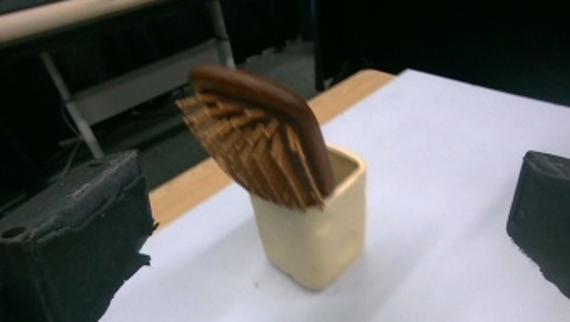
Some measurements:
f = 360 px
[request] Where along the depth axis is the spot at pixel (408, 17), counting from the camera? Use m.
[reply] 1.100 m
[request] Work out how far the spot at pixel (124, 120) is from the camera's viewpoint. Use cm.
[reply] 205.3 cm
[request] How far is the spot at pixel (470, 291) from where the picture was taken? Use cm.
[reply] 31.1 cm
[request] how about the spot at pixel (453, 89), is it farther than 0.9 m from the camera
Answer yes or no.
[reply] no
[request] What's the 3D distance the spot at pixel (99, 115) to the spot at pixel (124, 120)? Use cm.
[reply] 47.1 cm
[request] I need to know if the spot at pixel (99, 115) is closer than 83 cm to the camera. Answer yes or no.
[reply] no
